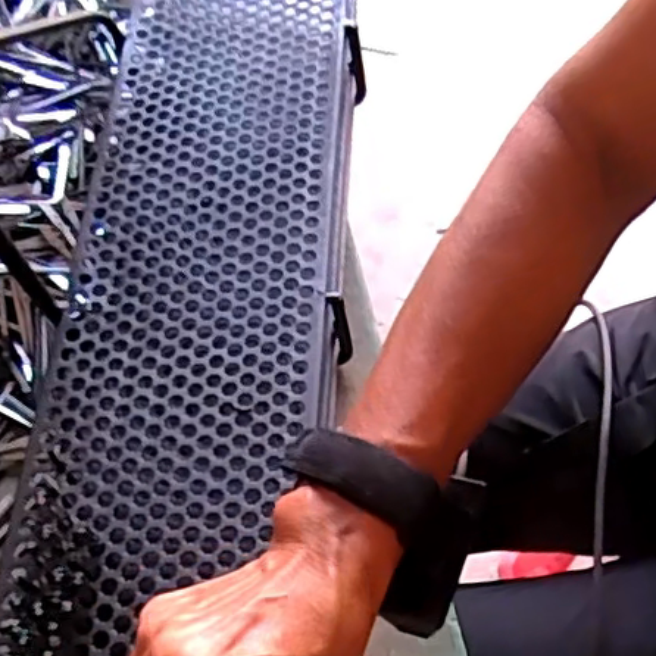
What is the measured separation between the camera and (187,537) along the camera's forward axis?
1.265 feet

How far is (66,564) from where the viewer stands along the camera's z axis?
0.38 meters

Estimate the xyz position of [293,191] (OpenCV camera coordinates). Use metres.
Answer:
(-0.017, -0.074, 0.494)

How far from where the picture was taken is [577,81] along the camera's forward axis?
0.33 meters

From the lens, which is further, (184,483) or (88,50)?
(88,50)

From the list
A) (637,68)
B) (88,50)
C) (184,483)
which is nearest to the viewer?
(637,68)

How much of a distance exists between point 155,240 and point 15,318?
111 mm

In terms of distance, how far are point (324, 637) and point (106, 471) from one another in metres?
0.17

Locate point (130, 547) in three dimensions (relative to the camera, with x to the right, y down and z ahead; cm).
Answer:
(-9.0, 10.3, 38.7)

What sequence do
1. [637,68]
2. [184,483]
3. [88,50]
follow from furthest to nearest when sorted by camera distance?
1. [88,50]
2. [184,483]
3. [637,68]

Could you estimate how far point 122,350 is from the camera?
451mm

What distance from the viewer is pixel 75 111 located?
610mm

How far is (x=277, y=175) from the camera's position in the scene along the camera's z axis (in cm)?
50.4

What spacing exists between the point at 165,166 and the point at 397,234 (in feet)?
2.63

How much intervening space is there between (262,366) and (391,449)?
0.13 m

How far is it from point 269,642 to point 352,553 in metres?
0.05

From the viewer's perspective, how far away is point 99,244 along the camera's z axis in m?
0.49

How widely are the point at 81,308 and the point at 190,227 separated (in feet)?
0.24

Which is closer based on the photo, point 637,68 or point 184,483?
point 637,68

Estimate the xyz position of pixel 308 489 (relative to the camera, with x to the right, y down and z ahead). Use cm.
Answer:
(-0.7, 6.5, 32.7)

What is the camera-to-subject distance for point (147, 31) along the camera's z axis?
585mm

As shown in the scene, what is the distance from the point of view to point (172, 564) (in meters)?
0.38
